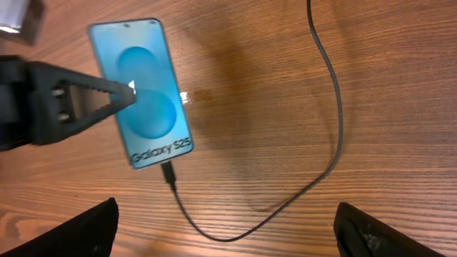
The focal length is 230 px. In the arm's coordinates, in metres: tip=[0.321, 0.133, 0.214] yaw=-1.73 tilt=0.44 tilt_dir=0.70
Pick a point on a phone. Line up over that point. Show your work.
Phone: at (129, 41)
Where the gripper would land: (285, 131)
Error right in the image ≈ -0.135 m
Error up in the image ≈ 0.098 m
Image right, in the arm's axes = (cos(yaw), sin(yaw)) = (cos(-1.73), sin(-1.73)) = (-0.159, -0.987)
Image up, in the arm's axes = (-sin(yaw), cos(yaw)) = (0.987, -0.159)
Move = error right × image right + error up × image up = -0.135 × (-0.159, -0.987) + 0.098 × (0.987, -0.159) = (0.118, 0.118) m
New position = tip + move = (0.321, 0.133) + (0.118, 0.118) = (0.439, 0.251) m
Distance to move = √(0.118² + 0.118²) = 0.167 m
Lined up to begin with (within 0.02 m)? 0.167 ≥ 0.02, so no
